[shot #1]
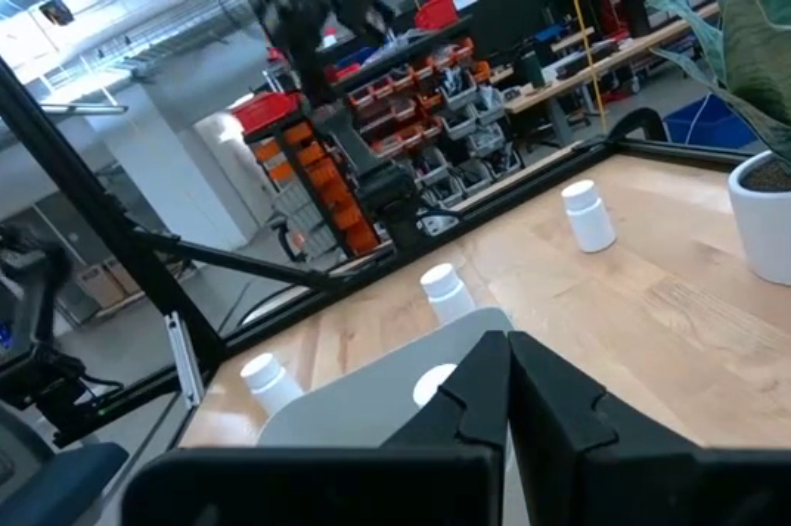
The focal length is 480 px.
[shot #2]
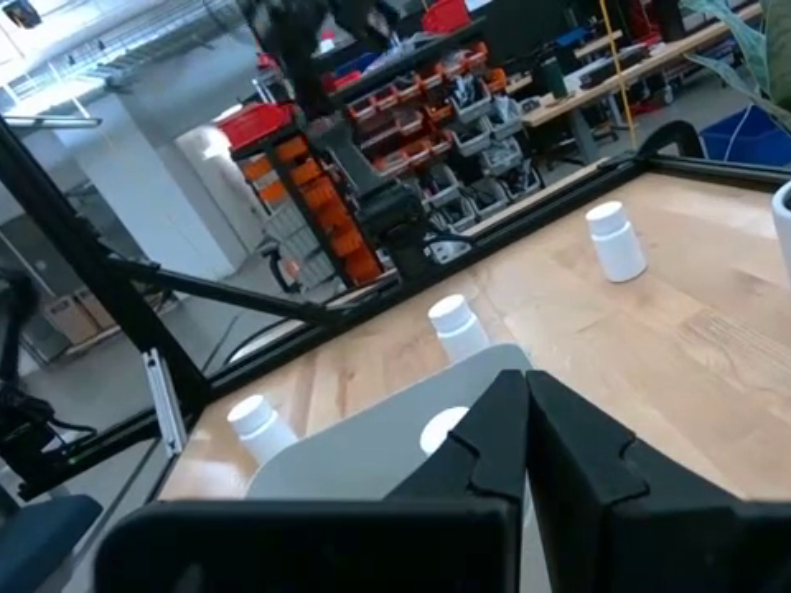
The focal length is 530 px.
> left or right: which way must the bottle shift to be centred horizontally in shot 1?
Left.
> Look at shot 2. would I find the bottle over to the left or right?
Right.
